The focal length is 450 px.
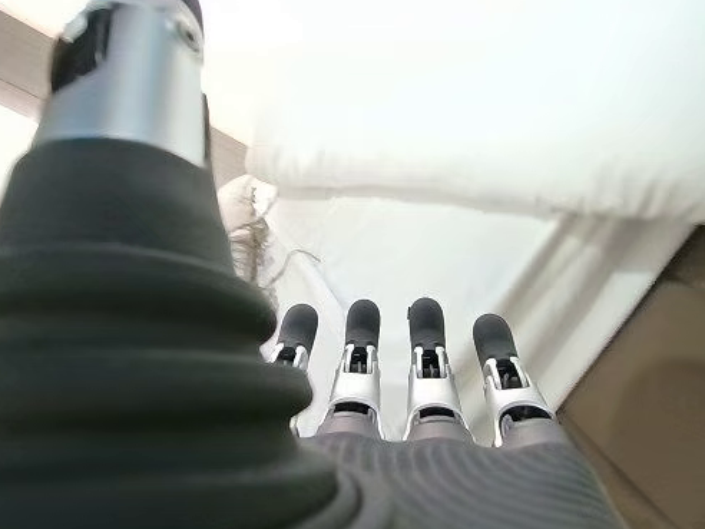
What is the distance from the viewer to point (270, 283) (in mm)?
1092

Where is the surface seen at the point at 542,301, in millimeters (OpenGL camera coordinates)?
(211, -40, -498)

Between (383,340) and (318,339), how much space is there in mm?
179

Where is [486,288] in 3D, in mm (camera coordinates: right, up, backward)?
(153, -27, -507)

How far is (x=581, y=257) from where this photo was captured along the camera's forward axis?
19.00 inches

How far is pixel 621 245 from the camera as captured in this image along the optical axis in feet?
1.58

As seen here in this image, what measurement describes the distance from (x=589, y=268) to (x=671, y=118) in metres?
0.17

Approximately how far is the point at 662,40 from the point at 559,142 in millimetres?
114

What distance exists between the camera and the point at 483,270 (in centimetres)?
52.2

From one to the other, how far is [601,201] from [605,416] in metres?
0.24

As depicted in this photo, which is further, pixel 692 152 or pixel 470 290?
pixel 470 290

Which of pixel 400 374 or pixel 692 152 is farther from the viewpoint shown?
pixel 400 374

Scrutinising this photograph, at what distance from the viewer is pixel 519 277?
19.16 inches

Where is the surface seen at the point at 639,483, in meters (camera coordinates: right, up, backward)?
(0.286, -0.216, -0.462)

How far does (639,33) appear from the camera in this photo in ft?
1.31

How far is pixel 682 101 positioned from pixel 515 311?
24.9 cm

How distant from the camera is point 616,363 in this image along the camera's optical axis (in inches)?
20.03

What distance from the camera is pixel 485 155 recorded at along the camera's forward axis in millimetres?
504

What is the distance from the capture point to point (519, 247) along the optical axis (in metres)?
0.49

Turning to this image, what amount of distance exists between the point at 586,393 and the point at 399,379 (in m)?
0.21
